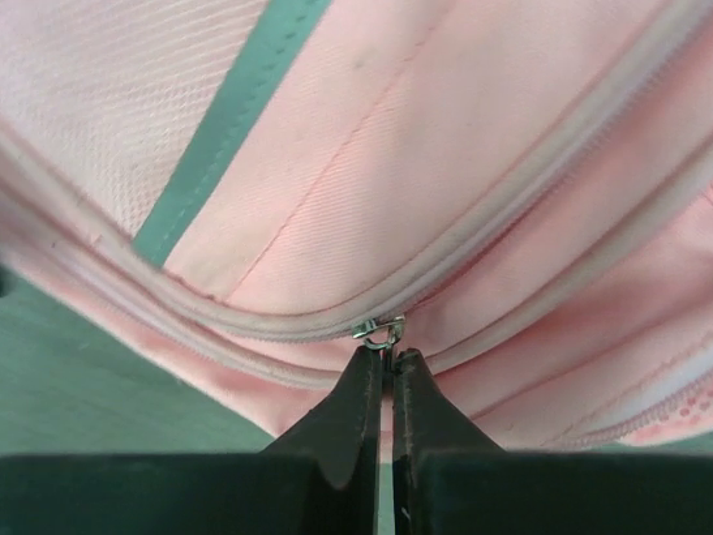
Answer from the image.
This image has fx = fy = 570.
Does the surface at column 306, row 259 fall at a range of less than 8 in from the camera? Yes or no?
Yes.
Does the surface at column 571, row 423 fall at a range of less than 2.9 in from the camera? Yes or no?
No.
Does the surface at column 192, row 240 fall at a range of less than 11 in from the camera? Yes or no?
Yes.
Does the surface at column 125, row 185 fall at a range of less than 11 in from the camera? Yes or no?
Yes.
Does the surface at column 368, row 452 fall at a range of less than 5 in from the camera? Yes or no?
Yes.
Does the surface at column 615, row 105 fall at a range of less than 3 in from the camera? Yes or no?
No.
